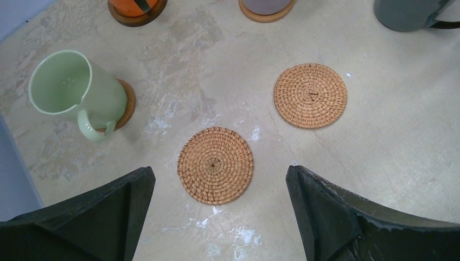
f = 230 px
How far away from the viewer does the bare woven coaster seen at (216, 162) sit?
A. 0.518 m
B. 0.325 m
B
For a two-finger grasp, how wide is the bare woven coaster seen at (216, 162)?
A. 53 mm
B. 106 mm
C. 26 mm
B
